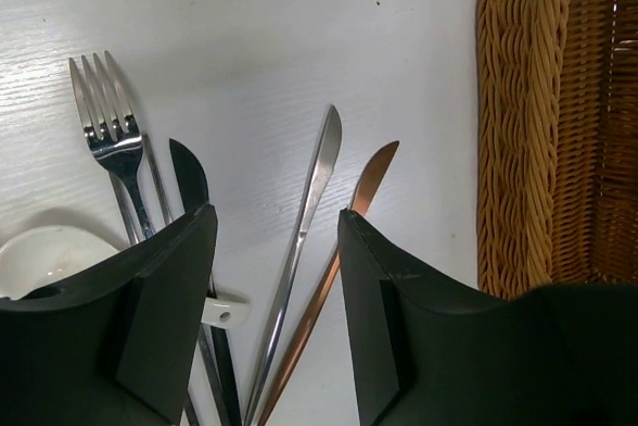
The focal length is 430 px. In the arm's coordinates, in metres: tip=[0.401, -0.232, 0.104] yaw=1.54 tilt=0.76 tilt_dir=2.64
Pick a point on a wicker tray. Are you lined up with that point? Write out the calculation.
Wicker tray: pixel (557, 29)
Where the gripper would land if lowered straight down: (215, 166)
Gap right in the picture: about 0.161 m
Gap up in the picture: about 0.071 m
Picture right, in the arm's axes = (cos(yaw), sin(yaw)) = (cos(1.54), sin(1.54)) = (0.031, 1.000)
Picture up, in the arm's axes = (-sin(yaw), cos(yaw)) = (-1.000, 0.031)
Move = gap right * picture right + gap up * picture up = 0.161 * (0.031, 1.000) + 0.071 * (-1.000, 0.031) = (-0.066, 0.163) m
Target = tip + move = (0.401, -0.232) + (-0.066, 0.163) = (0.335, -0.069) m
Length of the move = sqrt((-0.066)^2 + 0.163^2) = 0.176 m
Lined up (within 0.02 m)? 0.176 >= 0.02, so no
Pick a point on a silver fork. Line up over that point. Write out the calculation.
Silver fork: pixel (111, 129)
Where the gripper would land if lowered straight down: (215, 166)
Gap right in the picture: about -0.051 m
Gap up in the picture: about 0.022 m
Picture right, in the arm's axes = (cos(yaw), sin(yaw)) = (cos(1.54), sin(1.54)) = (0.031, 1.000)
Picture up, in the arm's axes = (-sin(yaw), cos(yaw)) = (-1.000, 0.031)
Move = gap right * picture right + gap up * picture up = -0.051 * (0.031, 1.000) + 0.022 * (-1.000, 0.031) = (-0.024, -0.050) m
Target = tip + move = (0.401, -0.232) + (-0.024, -0.050) = (0.377, -0.282) m
Length of the move = sqrt((-0.024)^2 + (-0.050)^2) = 0.055 m
Lined up before moving (within 0.02 m)? 0.055 >= 0.02, so no
